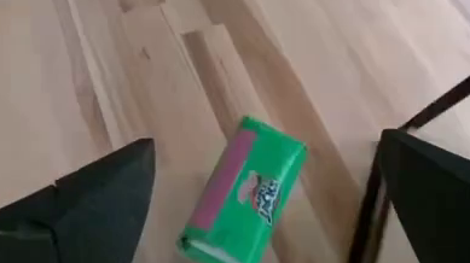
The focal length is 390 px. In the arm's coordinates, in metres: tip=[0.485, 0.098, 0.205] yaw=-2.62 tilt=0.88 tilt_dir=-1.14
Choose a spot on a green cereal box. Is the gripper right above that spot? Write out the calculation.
Green cereal box: at (242, 197)
Spot straight below the gripper: (228, 215)
Error right in the picture: about 0.007 m
Error up in the picture: about 0.010 m
Picture right, in the arm's axes = (cos(yaw), sin(yaw)) = (cos(-2.62), sin(-2.62)) = (-0.867, -0.498)
Picture up, in the arm's axes = (-sin(yaw), cos(yaw)) = (0.498, -0.867)
Move = error right * picture right + error up * picture up = 0.007 * (-0.867, -0.498) + 0.010 * (0.498, -0.867) = (-0.001, -0.012) m
Goal = tip + move = (0.485, 0.098) + (-0.001, -0.012) = (0.484, 0.086) m
Length of the move = sqrt((-0.001)^2 + (-0.012)^2) = 0.012 m
Lined up (within 0.02 m)? 0.012 < 0.02, so yes
